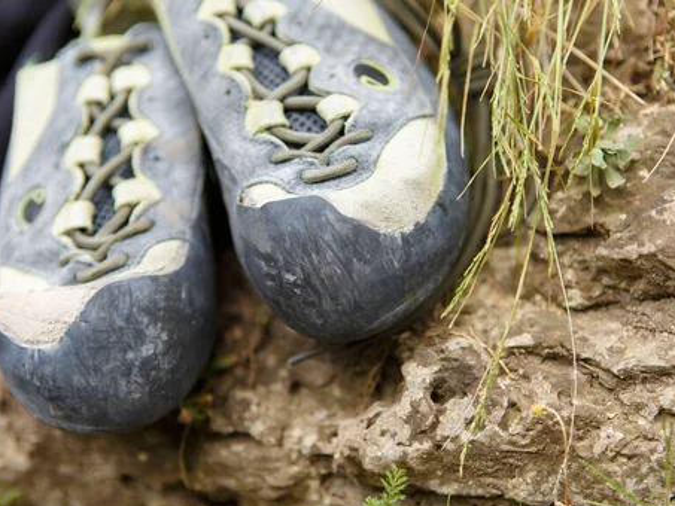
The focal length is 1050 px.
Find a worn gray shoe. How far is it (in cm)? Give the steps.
Location: (102, 240)
Endpoints: (93, 430), (108, 37)
Size in pixels = √((108 − 93)² + (430 − 37)²) = 393 px
Actual size ≈ 16.7 cm
Depth = focal length × actual size ÷ size in pixels = 1050 × 16.7 ÷ 393 = 44.6 cm
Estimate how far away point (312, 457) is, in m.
0.462
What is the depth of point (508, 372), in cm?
42.2
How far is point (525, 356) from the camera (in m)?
0.427
